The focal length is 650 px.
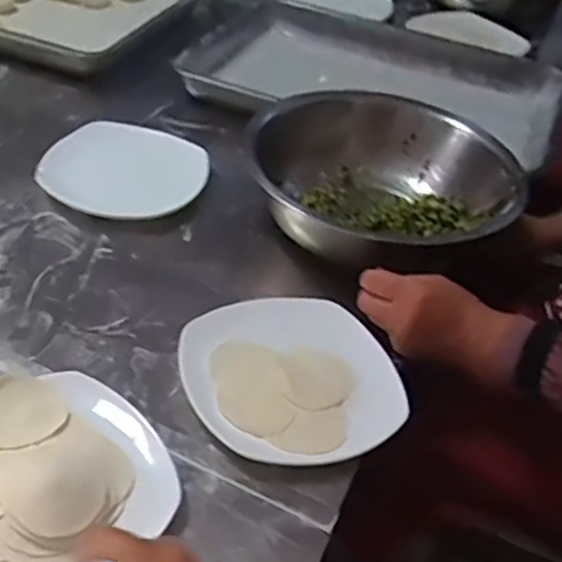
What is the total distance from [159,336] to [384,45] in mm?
747

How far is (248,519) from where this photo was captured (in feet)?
1.524

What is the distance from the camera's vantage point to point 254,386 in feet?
1.762

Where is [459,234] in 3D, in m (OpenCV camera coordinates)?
(0.161, -0.038, 0.655)

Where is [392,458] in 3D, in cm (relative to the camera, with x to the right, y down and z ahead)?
(11.9, 19.6, 71.7)

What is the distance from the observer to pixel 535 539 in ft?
2.224

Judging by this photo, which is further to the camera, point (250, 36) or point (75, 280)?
point (250, 36)

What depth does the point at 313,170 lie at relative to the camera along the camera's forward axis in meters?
0.844

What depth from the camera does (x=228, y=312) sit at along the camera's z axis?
0.612m

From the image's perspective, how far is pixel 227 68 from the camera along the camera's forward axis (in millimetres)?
1248

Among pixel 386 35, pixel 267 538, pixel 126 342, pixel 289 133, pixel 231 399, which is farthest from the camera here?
pixel 386 35

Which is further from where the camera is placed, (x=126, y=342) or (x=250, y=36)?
(x=250, y=36)

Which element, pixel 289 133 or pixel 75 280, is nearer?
pixel 75 280

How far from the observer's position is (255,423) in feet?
1.679

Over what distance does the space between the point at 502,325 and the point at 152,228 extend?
367 mm

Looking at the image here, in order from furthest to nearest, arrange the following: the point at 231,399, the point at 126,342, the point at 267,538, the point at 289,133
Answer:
the point at 289,133 > the point at 126,342 > the point at 231,399 > the point at 267,538

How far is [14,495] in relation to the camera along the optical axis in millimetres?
401

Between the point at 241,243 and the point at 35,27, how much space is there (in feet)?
2.191

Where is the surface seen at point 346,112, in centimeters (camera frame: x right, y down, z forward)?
(7.2, -19.3, 83.1)

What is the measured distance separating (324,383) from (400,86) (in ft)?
2.430

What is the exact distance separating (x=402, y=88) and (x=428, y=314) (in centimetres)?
66.3

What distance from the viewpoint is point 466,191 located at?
2.689ft

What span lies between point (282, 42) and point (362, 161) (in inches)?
17.44
